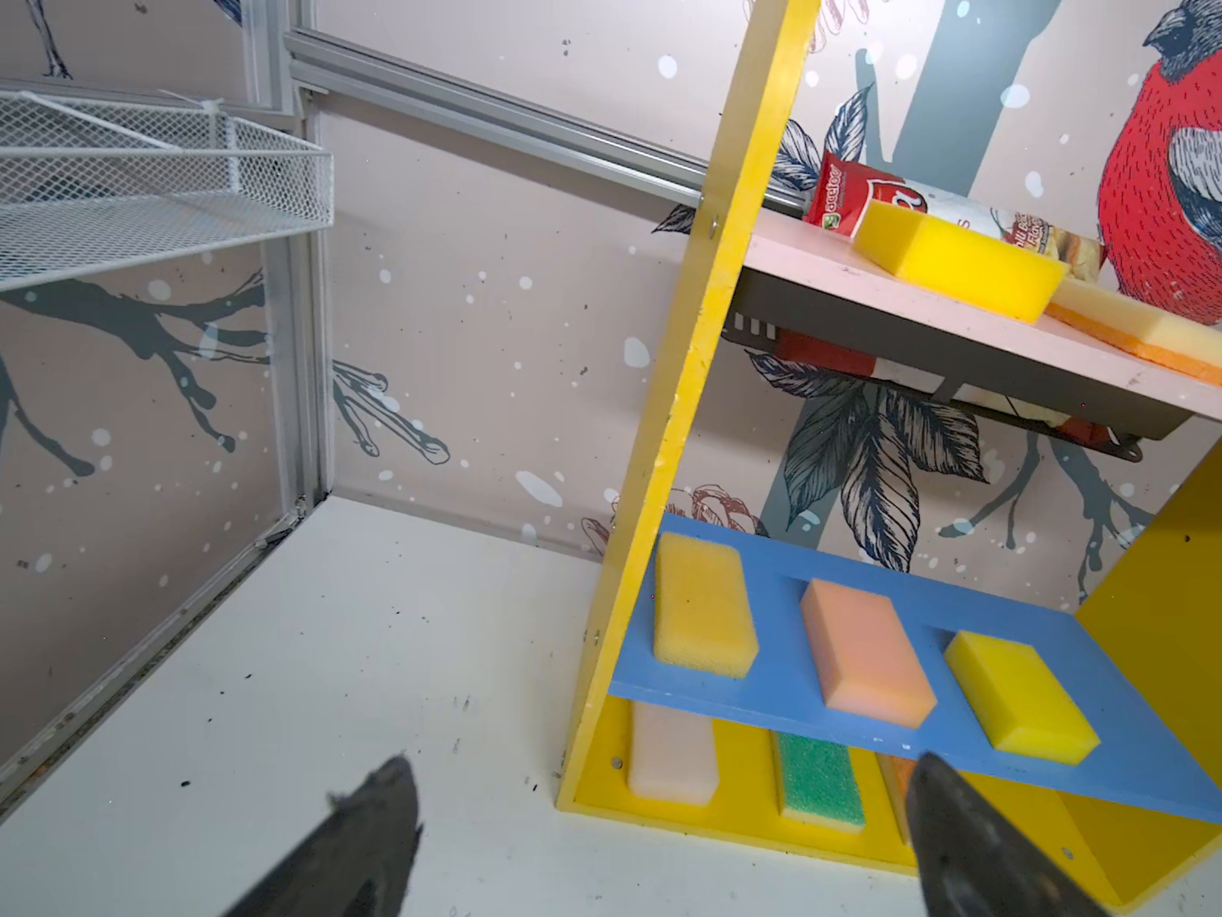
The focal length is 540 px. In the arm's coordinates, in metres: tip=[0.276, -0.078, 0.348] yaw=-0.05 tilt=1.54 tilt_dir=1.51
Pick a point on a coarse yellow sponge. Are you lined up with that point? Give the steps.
Coarse yellow sponge: at (707, 639)
Going straight down, the gripper lands: below the image
Gap right in the image ≈ 0.086 m
Gap up in the image ≈ 0.217 m
Image right, in the arm's axes = (cos(yaw), sin(yaw)) = (cos(-0.05), sin(-0.05)) = (0.999, -0.050)
Image up, in the arm's axes = (-sin(yaw), cos(yaw)) = (0.050, 0.999)
Move = gap right * image right + gap up * image up = 0.086 * (0.999, -0.050) + 0.217 * (0.050, 0.999) = (0.097, 0.212) m
Target = tip + move = (0.276, -0.078) + (0.097, 0.212) = (0.373, 0.134) m
Length of the move = sqrt(0.097^2 + 0.212^2) = 0.233 m
Lined up (within 0.02 m)? 0.233 >= 0.02, so no
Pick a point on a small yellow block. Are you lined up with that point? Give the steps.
Small yellow block: at (1027, 712)
Going straight down, the gripper lands: below the image
Gap right in the image ≈ 0.325 m
Gap up in the image ≈ 0.203 m
Image right, in the arm's axes = (cos(yaw), sin(yaw)) = (cos(-0.05), sin(-0.05)) = (0.999, -0.050)
Image up, in the arm's axes = (-sin(yaw), cos(yaw)) = (0.050, 0.999)
Move = gap right * image right + gap up * image up = 0.325 * (0.999, -0.050) + 0.203 * (0.050, 0.999) = (0.335, 0.187) m
Target = tip + move = (0.276, -0.078) + (0.335, 0.187) = (0.611, 0.109) m
Length of the move = sqrt(0.335^2 + 0.187^2) = 0.384 m
Lined up (within 0.02 m)? 0.384 >= 0.02, so no
